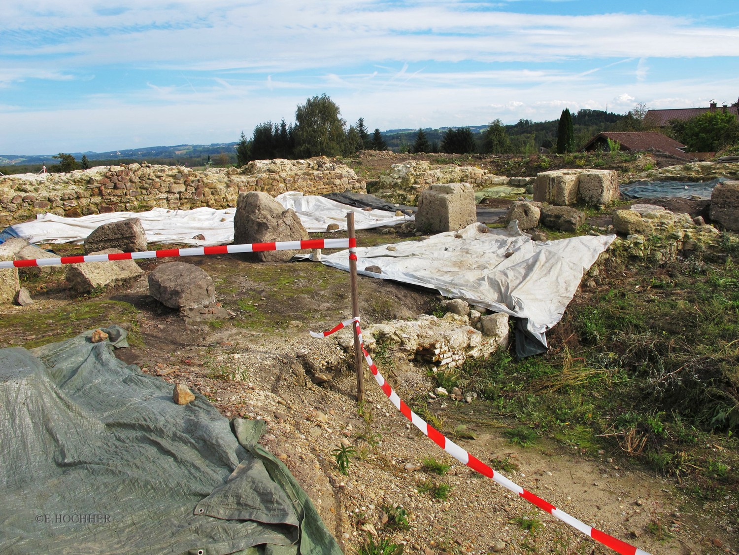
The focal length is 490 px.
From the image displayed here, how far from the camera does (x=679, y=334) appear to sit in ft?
17.9

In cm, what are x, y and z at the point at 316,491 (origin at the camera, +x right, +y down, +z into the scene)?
(-30, 119, 272)

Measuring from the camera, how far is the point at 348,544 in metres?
2.55

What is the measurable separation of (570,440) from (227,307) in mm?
3746

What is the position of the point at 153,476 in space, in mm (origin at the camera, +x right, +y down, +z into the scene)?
(-1088, 1004, 2467)

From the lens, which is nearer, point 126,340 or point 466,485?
point 466,485

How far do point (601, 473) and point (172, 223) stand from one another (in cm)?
941

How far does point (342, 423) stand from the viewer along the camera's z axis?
393 centimetres

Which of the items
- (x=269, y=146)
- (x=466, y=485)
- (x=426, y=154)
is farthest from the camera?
(x=269, y=146)

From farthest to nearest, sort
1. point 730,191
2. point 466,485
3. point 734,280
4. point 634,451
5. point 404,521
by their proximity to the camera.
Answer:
point 730,191 > point 734,280 > point 634,451 > point 466,485 > point 404,521

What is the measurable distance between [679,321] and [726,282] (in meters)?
1.55

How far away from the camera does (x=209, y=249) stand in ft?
14.8

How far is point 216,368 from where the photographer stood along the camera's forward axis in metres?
4.07

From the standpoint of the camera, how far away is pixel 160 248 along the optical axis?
836 centimetres

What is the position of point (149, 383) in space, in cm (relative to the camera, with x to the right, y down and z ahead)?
(-156, 75, 346)

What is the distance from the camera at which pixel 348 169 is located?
1659cm

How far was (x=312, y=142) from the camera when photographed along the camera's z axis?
113 ft

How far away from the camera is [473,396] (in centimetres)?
500

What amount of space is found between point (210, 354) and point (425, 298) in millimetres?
2937

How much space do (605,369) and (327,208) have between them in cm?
805

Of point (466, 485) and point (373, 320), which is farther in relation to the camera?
point (373, 320)

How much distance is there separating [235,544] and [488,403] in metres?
3.25

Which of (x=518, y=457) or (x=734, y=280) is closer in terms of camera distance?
(x=518, y=457)
